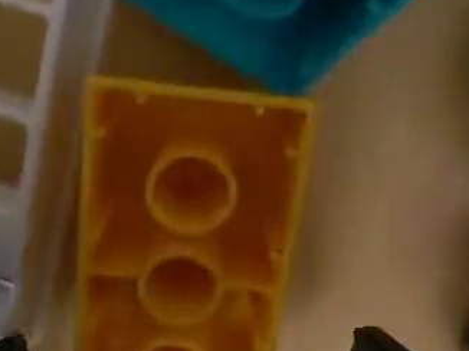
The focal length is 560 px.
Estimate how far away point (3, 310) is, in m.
0.099
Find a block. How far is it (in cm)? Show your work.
Pixel: (196, 170)
Endpoints: (80, 259), (287, 280)
Span in pixels = √((287 − 80)² + (280 − 259)²) = 208 px
True span ≈ 3.2 cm
Depth = focal length × true span / span in pixels = 560 × 3.2 / 208 = 8.6 cm
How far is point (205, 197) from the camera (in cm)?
8.6
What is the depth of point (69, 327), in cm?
12.1
